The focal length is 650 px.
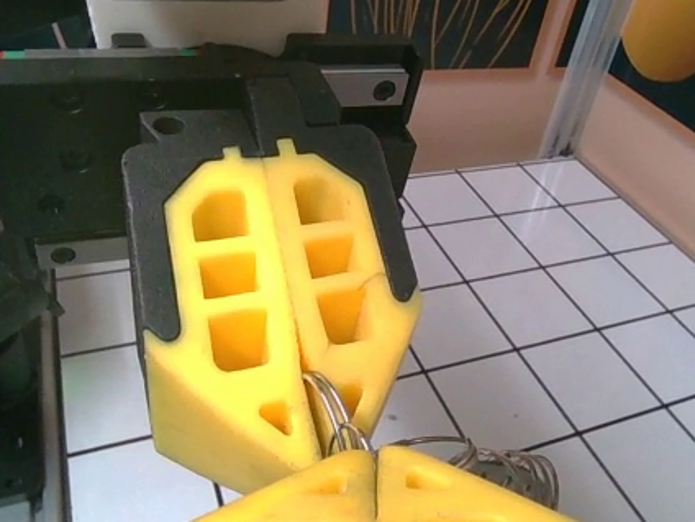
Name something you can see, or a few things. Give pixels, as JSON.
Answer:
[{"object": "keyring", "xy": [343, 417]}]

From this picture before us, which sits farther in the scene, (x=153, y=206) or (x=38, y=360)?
(x=38, y=360)

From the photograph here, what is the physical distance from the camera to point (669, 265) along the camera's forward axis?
0.757 m

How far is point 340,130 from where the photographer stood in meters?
0.134

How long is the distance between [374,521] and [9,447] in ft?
1.586

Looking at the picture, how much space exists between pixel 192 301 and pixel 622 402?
22.09 inches

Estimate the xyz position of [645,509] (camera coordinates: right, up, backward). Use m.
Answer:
(0.233, -0.194, -0.502)

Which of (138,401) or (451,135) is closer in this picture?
(138,401)

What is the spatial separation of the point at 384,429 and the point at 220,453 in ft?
1.429

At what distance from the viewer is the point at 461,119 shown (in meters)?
0.905

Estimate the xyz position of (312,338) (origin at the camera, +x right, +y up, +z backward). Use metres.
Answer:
(-0.006, -0.014, -0.114)

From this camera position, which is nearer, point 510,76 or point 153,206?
point 153,206

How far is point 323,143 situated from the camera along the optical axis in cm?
13.1

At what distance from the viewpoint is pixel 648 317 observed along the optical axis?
0.679 m

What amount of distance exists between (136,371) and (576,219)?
0.553 metres

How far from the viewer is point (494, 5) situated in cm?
81.4

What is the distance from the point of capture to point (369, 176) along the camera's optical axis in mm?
131

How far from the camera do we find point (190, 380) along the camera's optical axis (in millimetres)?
106
